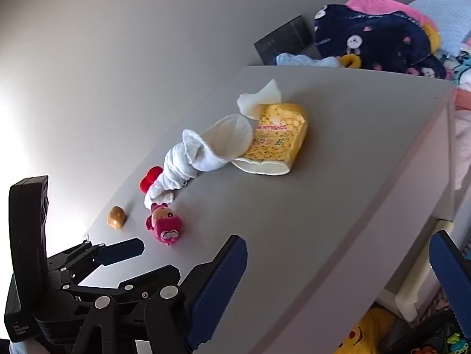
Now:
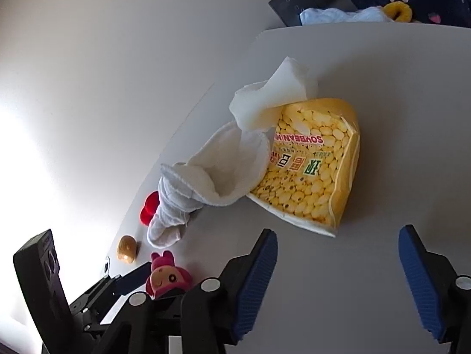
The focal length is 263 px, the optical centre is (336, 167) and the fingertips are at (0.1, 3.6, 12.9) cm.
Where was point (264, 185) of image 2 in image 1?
[247, 154]
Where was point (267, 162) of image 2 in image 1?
[250, 142]
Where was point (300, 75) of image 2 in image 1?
[280, 89]
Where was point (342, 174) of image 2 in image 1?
[296, 141]
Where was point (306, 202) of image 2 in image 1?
[274, 156]
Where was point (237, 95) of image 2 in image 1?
[241, 96]
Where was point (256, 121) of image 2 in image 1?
[251, 110]
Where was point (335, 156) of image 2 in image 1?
[293, 134]
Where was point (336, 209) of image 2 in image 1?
[291, 156]
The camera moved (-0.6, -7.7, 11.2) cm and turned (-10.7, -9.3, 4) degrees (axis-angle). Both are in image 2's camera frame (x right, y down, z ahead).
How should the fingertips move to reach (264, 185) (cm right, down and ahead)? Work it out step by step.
In image 1: (247, 154)
Lens distortion: small
Without the rotation = (247, 154) rotated by (10.7, 9.3, -4) degrees = (289, 110)
Shift in y = 110 - 185 = -75 px
Pixels from centre = 110 - 167 = -57 px
Depth = (focal length * move down - pixels from centre * move ahead) / shift = (263 * (-7.7) - (-57) * 11.2) / (-75) = (-2025.1 - (-638.4)) / (-75) = -1386.7 / (-75) = 18.5 cm
Right of the camera ≈ -5.3 cm
Down from the camera ≈ 1.3 cm
Offset = (right, down, depth) - fingertips = (-5.3, 1.3, 18.5) - (0.1, 3.6, 12.9) = (-5.4, -2.3, 5.6) cm
Between the fingers? no
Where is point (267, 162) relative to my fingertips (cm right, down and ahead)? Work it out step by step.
In image 1: (250, 142)
Lens distortion: small
Without the rotation = (250, 142) rotated by (10.7, 9.3, -4) degrees = (290, 98)
Shift in y = 98 - 162 = -64 px
Pixels from centre = 98 - 167 = -69 px
Depth = (focal length * move down - pixels from centre * move ahead) / shift = (263 * (-7.7) - (-69) * 11.2) / (-64) = (-2025.1 - (-772.8)) / (-64) = -1252.3 / (-64) = 19.6 cm
Right of the camera ≈ -5.4 cm
Down from the camera ≈ -0.4 cm
Offset = (right, down, depth) - fingertips = (-5.4, -0.4, 19.6) - (0.1, 3.6, 12.9) = (-5.5, -4.0, 6.7) cm
Between the fingers? no
